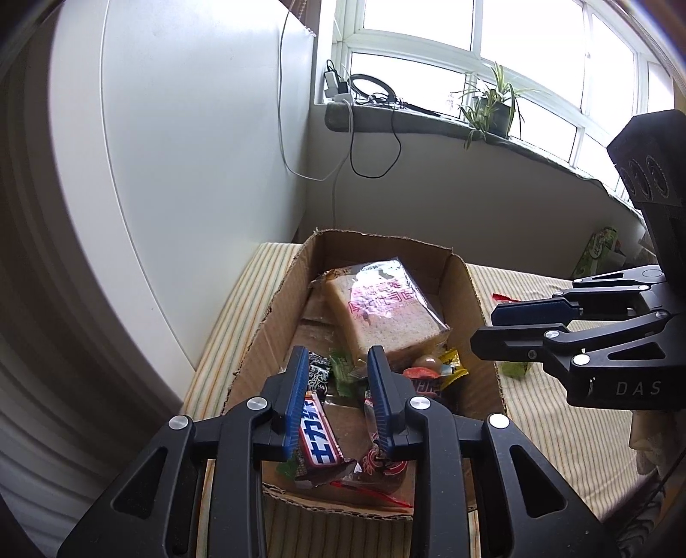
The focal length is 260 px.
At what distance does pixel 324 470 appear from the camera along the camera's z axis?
135mm

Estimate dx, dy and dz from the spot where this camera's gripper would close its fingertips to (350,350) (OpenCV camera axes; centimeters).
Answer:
(1.1, 1.8, 8.0)

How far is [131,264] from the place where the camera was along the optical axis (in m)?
0.12

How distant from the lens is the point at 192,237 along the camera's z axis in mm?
205

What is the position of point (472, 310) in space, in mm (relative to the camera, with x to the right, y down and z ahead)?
(123, 24, 220)

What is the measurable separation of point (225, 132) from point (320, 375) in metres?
0.25

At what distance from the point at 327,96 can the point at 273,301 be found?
722mm

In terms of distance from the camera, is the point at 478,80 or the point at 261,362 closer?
the point at 261,362

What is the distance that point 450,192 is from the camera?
2.199ft

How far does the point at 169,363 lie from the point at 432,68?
1577 mm

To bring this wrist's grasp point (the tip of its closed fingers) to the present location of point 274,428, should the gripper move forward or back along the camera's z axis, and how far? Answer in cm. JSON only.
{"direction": "back", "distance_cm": 6.0}

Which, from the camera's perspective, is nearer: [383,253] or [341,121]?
[383,253]

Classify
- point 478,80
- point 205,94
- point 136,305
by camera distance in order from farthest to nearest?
point 478,80 > point 205,94 > point 136,305

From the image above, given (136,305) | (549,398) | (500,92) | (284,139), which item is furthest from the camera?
(500,92)

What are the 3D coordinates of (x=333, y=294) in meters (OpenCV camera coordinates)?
(-0.004, 0.009, 0.247)

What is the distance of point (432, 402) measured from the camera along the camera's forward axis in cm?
7.8

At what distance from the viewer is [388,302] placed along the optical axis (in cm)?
23.8

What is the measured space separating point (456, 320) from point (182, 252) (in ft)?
0.86

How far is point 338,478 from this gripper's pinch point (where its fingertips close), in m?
0.09

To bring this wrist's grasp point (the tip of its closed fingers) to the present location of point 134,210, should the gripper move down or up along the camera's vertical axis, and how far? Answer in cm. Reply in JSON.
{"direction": "up", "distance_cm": 8.1}

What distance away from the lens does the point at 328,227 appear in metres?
0.78

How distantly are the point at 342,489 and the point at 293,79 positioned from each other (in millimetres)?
598

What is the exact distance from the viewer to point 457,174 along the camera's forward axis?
0.64m

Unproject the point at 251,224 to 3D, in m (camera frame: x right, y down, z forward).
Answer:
(-0.121, -0.085, 0.350)

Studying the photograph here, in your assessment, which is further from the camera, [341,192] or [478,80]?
[478,80]

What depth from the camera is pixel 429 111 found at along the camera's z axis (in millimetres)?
995

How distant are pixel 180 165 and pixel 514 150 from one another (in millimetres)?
804
